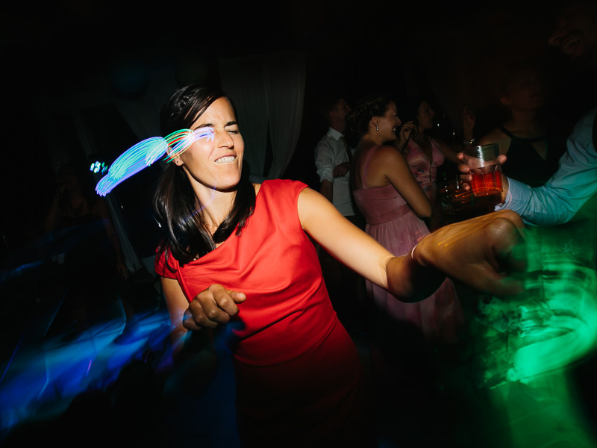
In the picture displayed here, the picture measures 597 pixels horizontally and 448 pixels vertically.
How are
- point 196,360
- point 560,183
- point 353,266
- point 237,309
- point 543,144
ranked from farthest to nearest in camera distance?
point 543,144 → point 560,183 → point 196,360 → point 353,266 → point 237,309

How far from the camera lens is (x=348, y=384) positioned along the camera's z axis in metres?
1.49

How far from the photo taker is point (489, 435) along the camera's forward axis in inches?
83.7

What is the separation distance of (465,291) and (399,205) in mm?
1207

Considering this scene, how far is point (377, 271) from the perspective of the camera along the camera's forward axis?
119cm

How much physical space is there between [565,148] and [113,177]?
3357 millimetres

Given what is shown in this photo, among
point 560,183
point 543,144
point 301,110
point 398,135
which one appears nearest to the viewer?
point 560,183

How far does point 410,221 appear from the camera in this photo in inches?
117

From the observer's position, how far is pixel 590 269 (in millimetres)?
1572

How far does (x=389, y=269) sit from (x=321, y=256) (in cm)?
388

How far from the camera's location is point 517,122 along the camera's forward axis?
2.67 meters

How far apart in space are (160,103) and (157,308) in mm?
4567

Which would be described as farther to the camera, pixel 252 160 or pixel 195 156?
pixel 252 160

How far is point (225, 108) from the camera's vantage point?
155cm

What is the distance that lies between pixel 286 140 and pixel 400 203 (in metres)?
4.80

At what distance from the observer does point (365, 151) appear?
297cm

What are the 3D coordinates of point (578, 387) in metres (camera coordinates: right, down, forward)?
(1.46, 0.85, 1.65)

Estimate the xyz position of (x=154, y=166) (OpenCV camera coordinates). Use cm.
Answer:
(-294, -117, 646)

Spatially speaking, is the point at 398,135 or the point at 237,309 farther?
the point at 398,135

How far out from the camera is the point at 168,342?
1.69m

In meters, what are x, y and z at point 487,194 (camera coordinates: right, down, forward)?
(1.04, -0.16, 1.74)

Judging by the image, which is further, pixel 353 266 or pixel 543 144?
pixel 543 144

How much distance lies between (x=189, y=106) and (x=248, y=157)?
603cm
